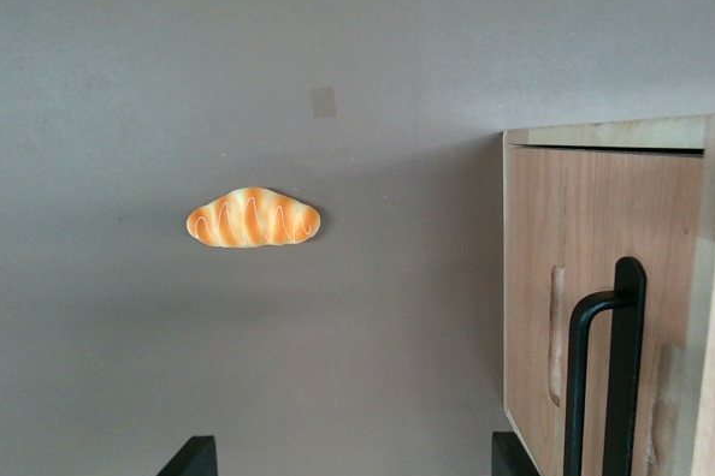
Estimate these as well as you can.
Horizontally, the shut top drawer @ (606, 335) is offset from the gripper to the right.
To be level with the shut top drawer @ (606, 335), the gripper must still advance 5.8 inches.
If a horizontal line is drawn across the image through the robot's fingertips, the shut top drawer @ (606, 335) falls above it.
